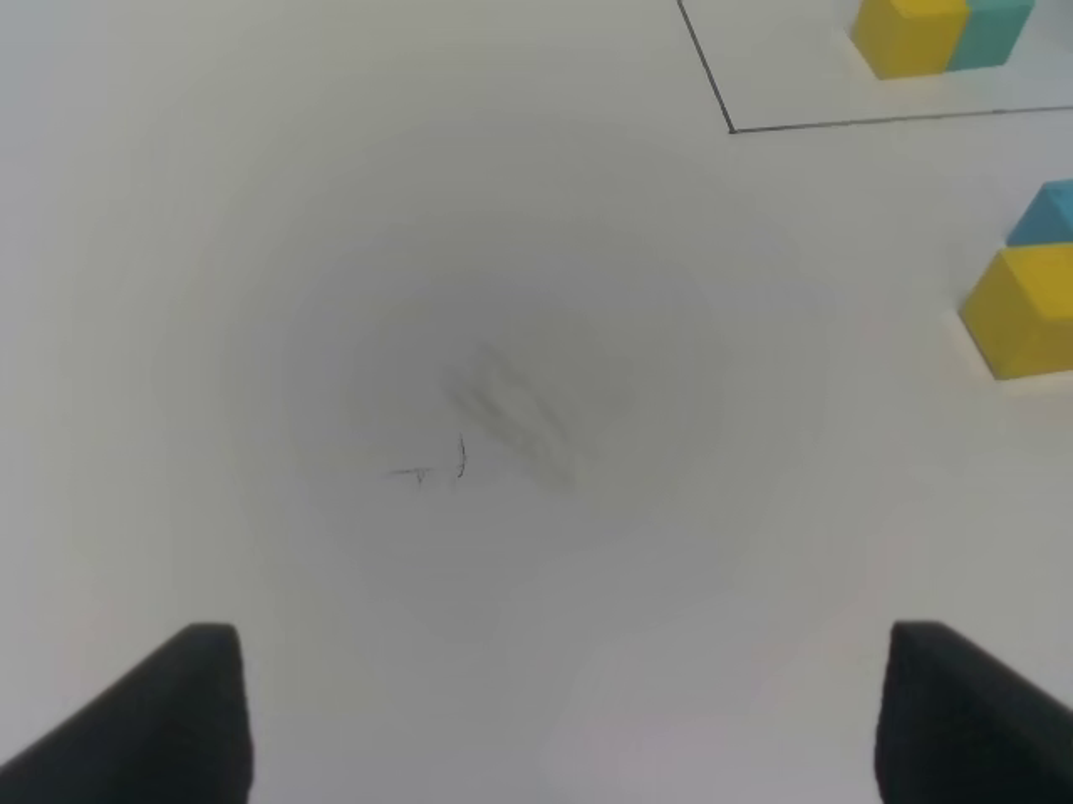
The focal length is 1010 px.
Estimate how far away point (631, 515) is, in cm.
38.8
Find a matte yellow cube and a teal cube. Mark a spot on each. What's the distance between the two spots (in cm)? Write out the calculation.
Matte yellow cube: pixel (1018, 310), depth: about 42.3 cm
Teal cube: pixel (978, 34), depth: about 54.6 cm
Difference in the image plane: about 16.3 cm
Depth difference = 54.6 - 42.3 = 12.3 cm
Distance = sqrt(difference in the image plane^2 + depth difference^2) = sqrt(16.3^2 + 12.3^2) = 20.4 cm
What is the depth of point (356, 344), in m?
0.428
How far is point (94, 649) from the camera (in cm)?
34.5
